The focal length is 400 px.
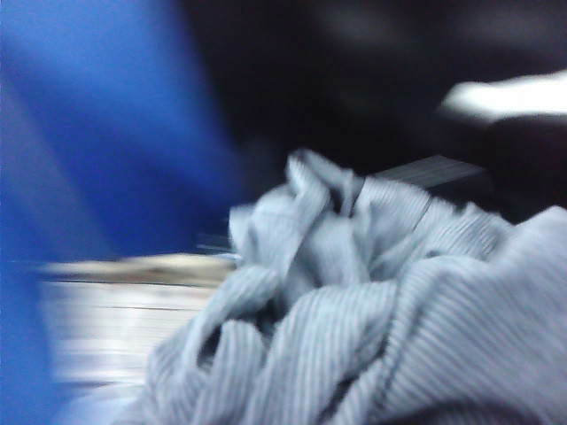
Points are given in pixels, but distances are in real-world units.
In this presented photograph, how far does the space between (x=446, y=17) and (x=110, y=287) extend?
0.438 meters

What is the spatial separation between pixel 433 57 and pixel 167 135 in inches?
12.69

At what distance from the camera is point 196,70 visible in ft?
1.174

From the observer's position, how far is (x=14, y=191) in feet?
1.391

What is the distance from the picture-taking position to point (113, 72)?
0.463 meters

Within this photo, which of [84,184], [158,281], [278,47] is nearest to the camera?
[278,47]

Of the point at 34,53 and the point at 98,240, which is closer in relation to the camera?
the point at 34,53

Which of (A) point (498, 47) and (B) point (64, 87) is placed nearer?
(A) point (498, 47)

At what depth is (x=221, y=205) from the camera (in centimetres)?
57.7

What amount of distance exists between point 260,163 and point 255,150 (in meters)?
0.016

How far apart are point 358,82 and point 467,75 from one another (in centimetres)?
11.0

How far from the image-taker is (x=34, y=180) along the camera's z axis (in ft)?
1.531

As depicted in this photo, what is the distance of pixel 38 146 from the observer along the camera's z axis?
491 mm

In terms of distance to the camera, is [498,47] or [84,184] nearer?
[498,47]

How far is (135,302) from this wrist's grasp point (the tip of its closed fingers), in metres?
0.394

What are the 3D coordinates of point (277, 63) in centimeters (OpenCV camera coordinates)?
(-1.2, -13.5, 36.1)

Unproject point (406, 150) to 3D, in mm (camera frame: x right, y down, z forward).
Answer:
(124, -67, 432)

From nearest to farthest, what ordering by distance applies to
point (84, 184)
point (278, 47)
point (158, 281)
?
point (278, 47)
point (158, 281)
point (84, 184)

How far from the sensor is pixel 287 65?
0.364 meters

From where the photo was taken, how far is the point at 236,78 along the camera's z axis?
363 mm

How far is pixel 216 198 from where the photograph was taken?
1.869 ft

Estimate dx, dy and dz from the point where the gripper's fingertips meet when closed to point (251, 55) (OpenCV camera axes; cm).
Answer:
(-2.6, -17.7, 25.9)

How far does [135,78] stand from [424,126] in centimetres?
33.0

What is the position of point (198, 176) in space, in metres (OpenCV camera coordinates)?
(-0.126, -0.050, 0.548)

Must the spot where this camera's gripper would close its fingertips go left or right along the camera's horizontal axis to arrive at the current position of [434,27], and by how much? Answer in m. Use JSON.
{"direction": "right", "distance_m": 0.139}

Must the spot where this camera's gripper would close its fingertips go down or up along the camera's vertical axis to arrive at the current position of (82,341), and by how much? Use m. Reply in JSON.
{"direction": "down", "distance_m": 0.106}

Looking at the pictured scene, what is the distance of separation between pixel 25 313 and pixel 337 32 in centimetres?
38.1
